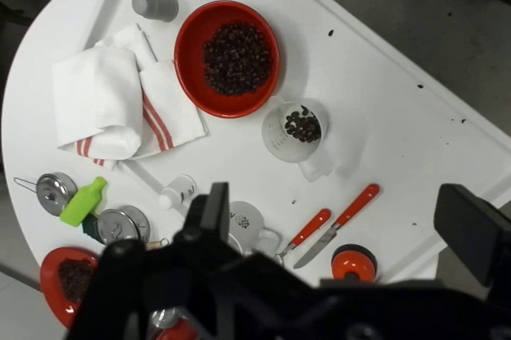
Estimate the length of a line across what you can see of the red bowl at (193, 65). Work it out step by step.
Physical size: about 16.3 cm
Edge pixels: (227, 0), (227, 118)
Size in the image = 118 - 0 = 118 px
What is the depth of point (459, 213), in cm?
14.1
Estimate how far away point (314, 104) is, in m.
0.553
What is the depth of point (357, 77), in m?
0.536
